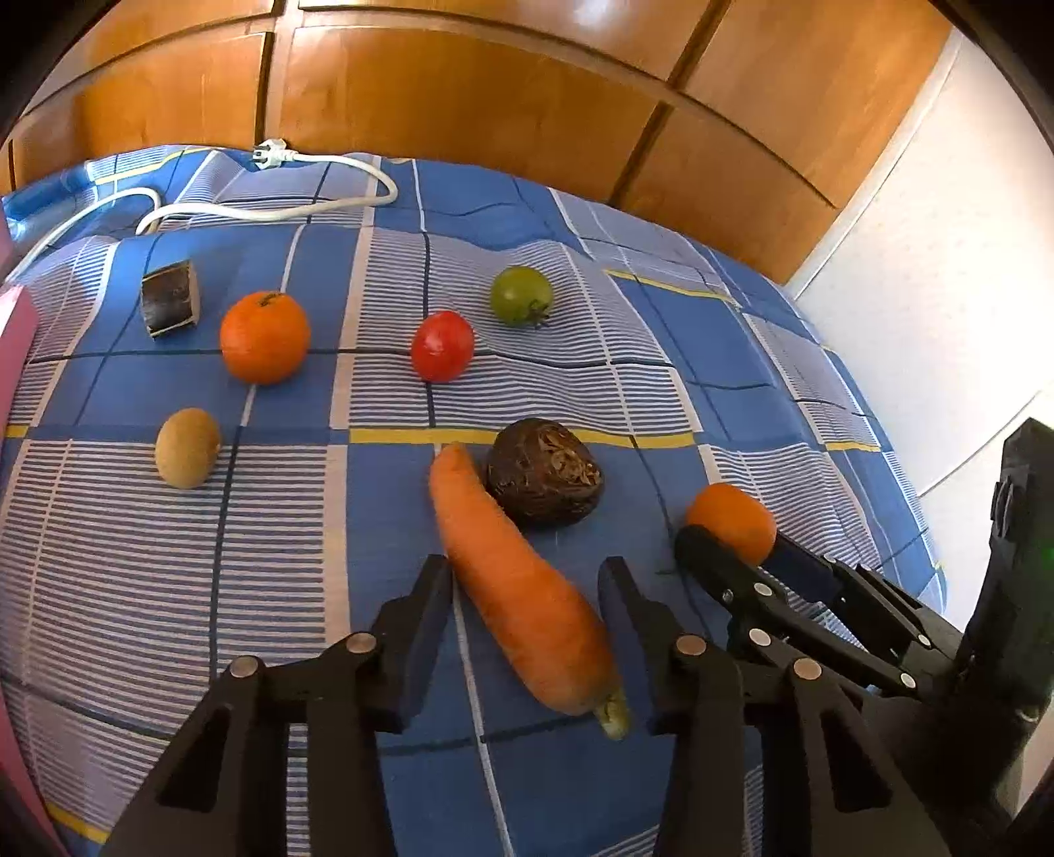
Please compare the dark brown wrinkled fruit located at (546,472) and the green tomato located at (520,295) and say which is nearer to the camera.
The dark brown wrinkled fruit
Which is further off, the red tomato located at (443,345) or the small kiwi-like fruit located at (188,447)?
The red tomato
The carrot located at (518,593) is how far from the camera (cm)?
Approximately 10.6 cm
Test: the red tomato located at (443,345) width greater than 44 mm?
Nope
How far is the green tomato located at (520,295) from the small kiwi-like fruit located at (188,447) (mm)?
Approximately 157 mm
